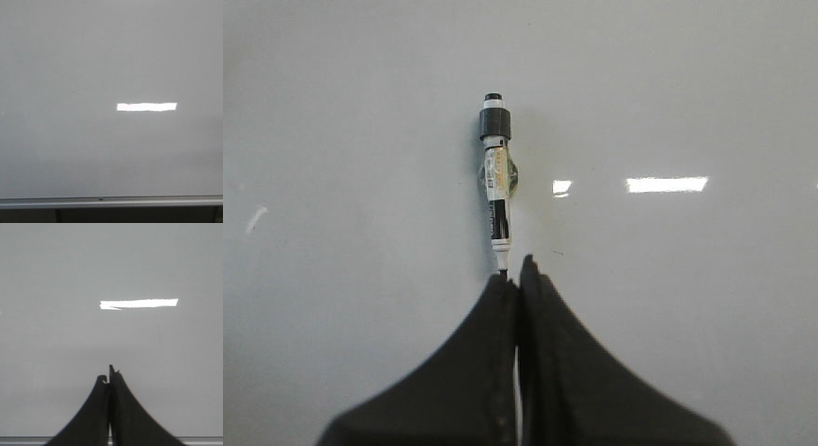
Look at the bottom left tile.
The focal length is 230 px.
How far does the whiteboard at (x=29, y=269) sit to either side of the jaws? About 12.6 centimetres to the left.
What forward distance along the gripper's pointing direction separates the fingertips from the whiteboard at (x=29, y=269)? Around 27.2 centimetres forward.
